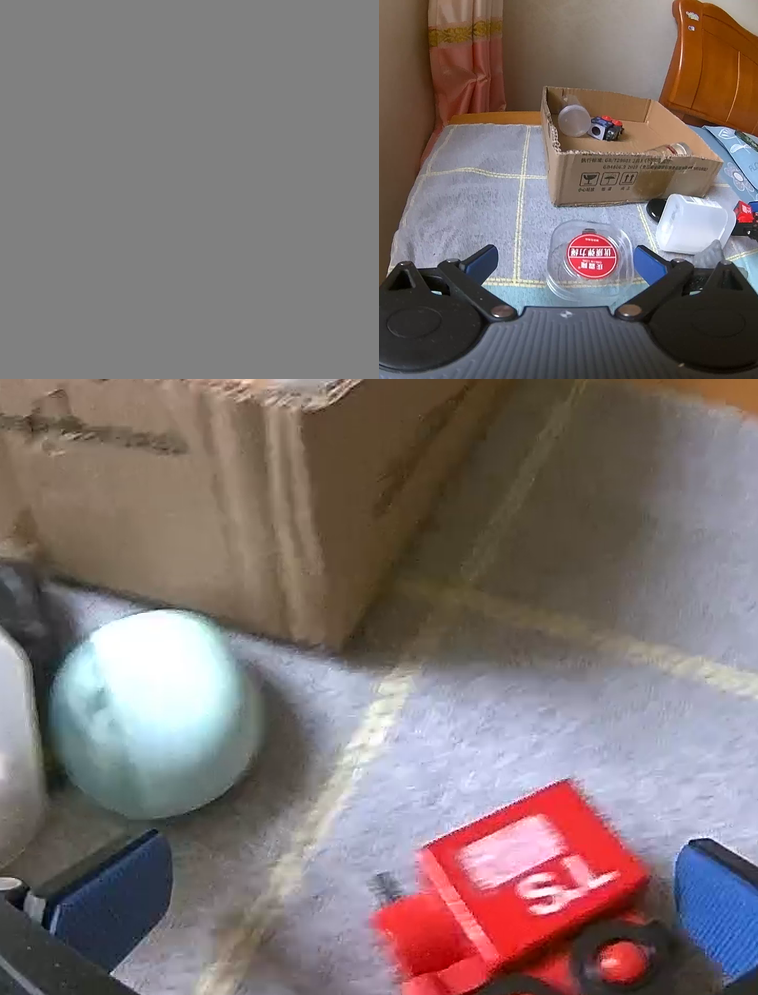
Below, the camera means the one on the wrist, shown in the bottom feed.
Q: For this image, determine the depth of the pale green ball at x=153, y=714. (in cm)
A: 17.6 cm
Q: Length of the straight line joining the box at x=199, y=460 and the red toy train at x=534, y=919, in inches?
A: 4.8 in
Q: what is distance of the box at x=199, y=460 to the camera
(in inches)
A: 6.8 in
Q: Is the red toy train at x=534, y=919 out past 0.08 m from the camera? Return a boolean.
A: true
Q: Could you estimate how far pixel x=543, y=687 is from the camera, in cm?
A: 20.6 cm
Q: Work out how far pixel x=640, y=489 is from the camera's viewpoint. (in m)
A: 0.264 m
